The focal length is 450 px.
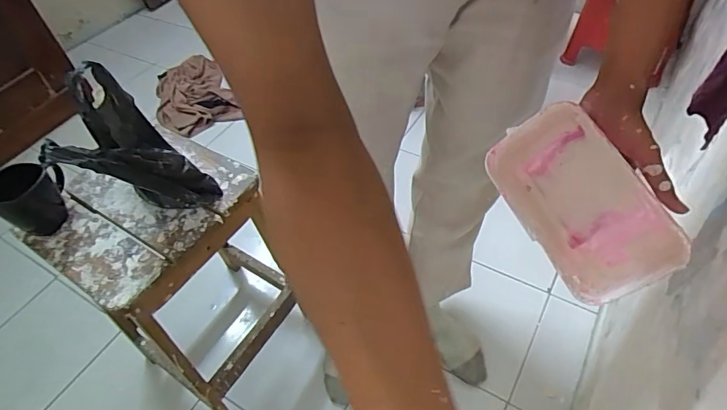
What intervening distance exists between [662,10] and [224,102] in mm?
1585

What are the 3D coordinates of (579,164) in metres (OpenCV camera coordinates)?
(0.237, -0.045, 0.494)

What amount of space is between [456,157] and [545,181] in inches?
7.29

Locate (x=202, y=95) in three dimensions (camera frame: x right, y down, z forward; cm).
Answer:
(-63.3, -43.1, 177.3)

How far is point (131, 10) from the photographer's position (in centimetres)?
231.7

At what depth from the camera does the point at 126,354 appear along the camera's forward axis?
3.793 ft

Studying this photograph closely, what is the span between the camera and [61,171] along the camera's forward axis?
2.379 ft

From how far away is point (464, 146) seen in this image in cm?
65.9

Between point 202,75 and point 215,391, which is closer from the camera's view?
point 215,391

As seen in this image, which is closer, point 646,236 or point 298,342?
point 646,236

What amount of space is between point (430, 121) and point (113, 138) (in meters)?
0.470

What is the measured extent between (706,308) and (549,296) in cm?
67.1

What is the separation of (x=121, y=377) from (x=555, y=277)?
1121 millimetres

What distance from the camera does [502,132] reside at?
0.627m

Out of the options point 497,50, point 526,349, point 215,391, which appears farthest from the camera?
point 526,349

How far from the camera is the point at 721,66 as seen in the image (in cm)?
54.0

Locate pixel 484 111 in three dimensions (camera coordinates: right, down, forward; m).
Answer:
(0.167, -0.129, 0.621)

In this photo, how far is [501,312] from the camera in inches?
43.54

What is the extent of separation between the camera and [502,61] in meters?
0.574

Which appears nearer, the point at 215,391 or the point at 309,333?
the point at 215,391

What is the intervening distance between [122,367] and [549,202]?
3.586 ft

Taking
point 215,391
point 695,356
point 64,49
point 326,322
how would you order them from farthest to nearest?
point 64,49, point 215,391, point 695,356, point 326,322

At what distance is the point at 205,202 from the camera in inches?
27.73
